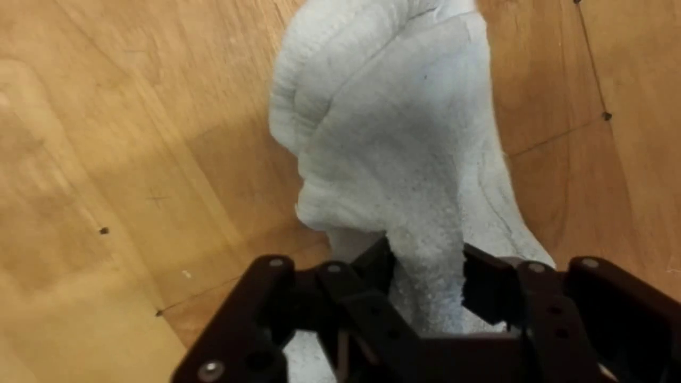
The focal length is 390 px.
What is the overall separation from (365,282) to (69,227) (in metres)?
0.213

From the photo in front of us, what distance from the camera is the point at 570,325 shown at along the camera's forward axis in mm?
89

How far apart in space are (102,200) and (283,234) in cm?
11.1

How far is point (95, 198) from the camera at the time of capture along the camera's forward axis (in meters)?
0.236

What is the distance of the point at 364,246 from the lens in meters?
0.177

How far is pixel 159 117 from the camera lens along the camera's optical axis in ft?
0.727

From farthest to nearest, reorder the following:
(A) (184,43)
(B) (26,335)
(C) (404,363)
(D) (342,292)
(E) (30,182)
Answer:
(B) (26,335), (E) (30,182), (A) (184,43), (D) (342,292), (C) (404,363)

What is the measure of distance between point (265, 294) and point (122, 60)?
0.175m

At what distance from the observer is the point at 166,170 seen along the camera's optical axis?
23.1 cm

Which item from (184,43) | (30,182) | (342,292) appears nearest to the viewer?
(342,292)

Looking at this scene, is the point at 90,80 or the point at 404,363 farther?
the point at 90,80

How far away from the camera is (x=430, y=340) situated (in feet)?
0.284

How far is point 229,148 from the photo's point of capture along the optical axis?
227 mm

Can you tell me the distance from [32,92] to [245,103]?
11.7 cm

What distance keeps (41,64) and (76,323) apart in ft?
0.545

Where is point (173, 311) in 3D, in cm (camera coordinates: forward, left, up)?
(26.0, 11.2, -7.9)

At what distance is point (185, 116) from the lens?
221 mm

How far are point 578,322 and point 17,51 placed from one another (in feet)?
0.916

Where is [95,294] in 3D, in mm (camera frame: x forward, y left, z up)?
(256, 161, -66)

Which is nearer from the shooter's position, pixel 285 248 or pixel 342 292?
pixel 342 292

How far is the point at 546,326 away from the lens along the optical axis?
9.0cm

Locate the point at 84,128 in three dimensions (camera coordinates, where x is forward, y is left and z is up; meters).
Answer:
(0.223, 0.147, 0.037)

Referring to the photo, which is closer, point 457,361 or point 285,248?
point 457,361
